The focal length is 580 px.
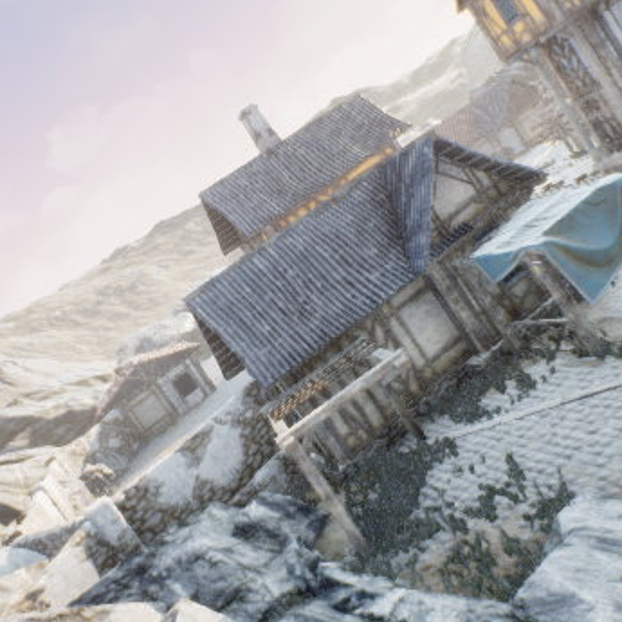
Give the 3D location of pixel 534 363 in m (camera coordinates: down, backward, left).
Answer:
(1.30, -15.59, -5.66)

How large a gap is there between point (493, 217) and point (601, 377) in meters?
5.82

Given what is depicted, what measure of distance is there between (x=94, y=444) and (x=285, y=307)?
22577 mm

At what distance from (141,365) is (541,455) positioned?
28723 mm

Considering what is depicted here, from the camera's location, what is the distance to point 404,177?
1716cm

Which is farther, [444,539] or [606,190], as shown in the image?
[606,190]

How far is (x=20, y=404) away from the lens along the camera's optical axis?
153 ft

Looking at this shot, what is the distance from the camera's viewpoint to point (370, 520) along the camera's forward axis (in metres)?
13.1

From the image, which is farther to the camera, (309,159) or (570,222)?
(309,159)

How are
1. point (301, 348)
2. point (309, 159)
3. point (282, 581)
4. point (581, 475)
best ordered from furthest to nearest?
point (309, 159) > point (301, 348) > point (282, 581) > point (581, 475)

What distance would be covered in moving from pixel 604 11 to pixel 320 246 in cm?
1553

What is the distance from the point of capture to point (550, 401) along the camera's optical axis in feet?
44.3

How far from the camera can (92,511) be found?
1505 cm

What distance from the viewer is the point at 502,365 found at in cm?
1646

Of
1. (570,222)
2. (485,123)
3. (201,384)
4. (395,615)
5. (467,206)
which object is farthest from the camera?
(485,123)

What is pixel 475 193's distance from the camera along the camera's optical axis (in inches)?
684

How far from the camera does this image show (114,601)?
12.3 meters

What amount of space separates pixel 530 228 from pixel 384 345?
189 inches

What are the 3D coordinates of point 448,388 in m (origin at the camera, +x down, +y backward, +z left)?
(2.12, -16.76, -3.74)

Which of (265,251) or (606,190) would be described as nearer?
(606,190)

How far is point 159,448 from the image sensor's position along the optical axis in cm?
3298

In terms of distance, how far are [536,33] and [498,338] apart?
1359 centimetres

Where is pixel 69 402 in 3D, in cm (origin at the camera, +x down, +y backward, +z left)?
(752, -4641, 2010)
